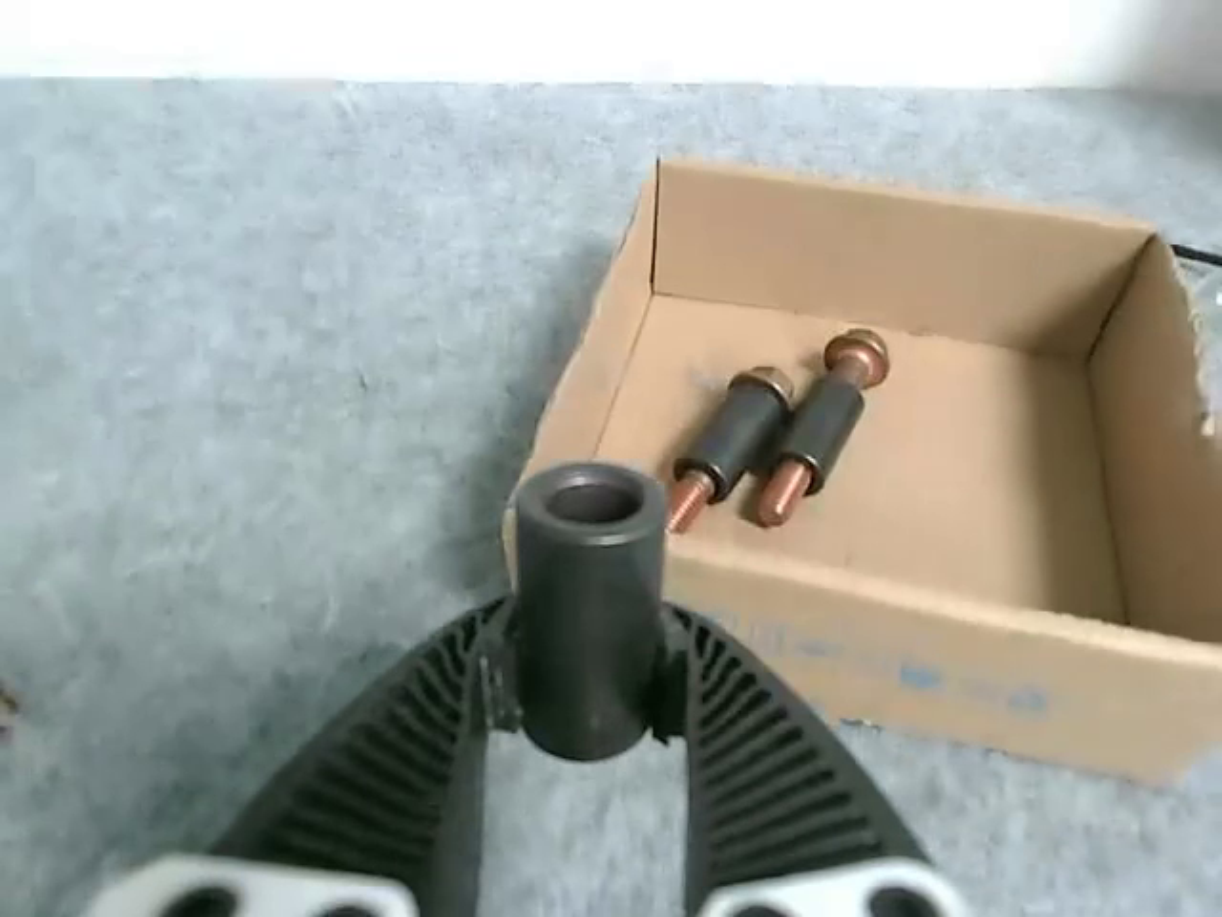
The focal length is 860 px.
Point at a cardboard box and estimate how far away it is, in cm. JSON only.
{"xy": [900, 648], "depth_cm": 17.4}
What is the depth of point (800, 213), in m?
0.27
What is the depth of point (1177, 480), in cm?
21.0
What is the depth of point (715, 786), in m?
0.09
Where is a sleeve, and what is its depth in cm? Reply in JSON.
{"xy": [587, 572], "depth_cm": 10.3}
